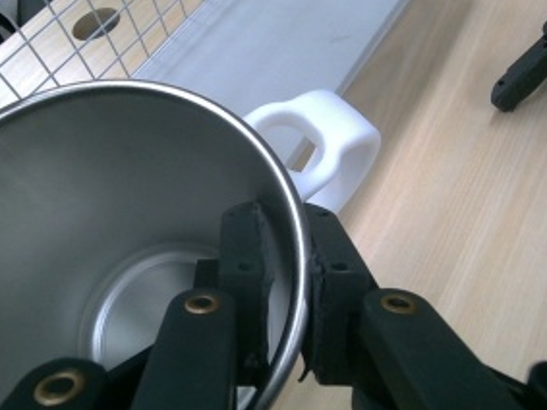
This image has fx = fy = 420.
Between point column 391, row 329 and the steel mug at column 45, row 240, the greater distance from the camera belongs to the steel mug at column 45, row 240.
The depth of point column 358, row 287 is 80mm.
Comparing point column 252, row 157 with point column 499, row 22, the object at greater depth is point column 499, row 22.
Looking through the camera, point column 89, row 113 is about 126mm away.
